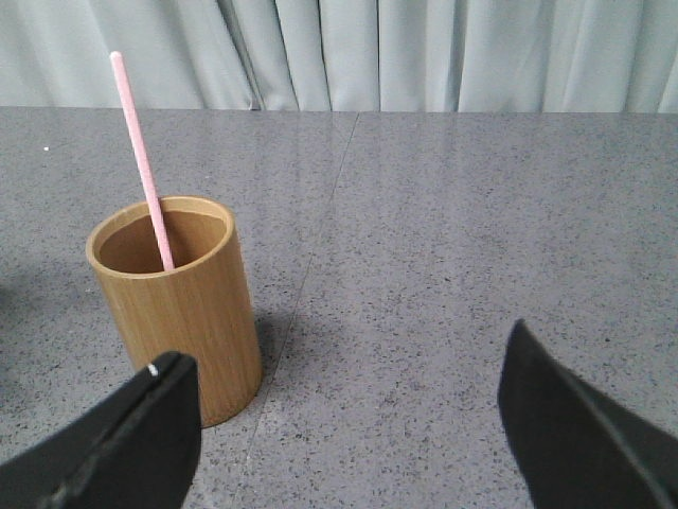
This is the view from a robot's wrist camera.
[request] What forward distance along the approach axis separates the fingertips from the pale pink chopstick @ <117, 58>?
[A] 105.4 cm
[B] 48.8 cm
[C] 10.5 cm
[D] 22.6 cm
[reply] D
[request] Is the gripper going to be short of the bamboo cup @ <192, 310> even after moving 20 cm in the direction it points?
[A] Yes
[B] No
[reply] B
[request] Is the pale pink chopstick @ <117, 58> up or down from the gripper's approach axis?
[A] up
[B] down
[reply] A
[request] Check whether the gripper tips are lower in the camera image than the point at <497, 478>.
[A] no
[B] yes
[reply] A
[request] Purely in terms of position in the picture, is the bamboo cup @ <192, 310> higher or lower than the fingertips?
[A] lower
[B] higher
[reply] B
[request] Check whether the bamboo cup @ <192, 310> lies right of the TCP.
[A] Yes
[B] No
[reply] B
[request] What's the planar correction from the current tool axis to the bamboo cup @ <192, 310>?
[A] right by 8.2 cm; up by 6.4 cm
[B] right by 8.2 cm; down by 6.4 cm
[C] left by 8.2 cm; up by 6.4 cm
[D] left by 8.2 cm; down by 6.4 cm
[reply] D
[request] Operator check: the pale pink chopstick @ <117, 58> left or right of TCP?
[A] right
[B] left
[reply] B
